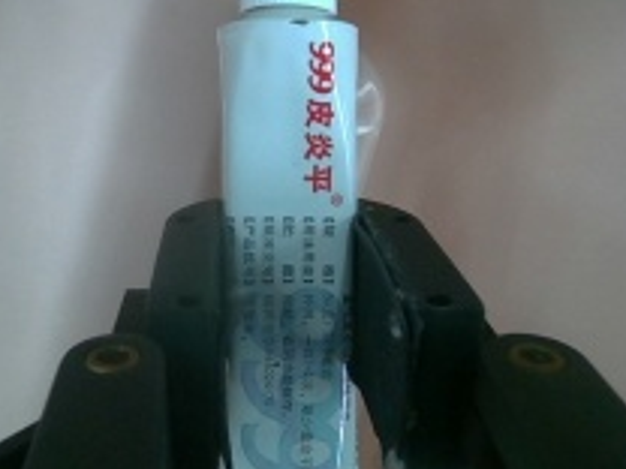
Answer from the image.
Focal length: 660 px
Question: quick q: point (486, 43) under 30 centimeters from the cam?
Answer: Yes

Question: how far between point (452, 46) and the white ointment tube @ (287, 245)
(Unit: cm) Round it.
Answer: 9 centimeters

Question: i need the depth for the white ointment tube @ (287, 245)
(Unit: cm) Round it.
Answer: 10 centimeters

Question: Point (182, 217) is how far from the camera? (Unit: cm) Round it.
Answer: 10 centimeters

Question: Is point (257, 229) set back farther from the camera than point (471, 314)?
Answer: Yes

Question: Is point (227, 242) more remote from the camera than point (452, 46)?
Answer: No

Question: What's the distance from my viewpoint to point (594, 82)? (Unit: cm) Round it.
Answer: 14 centimeters

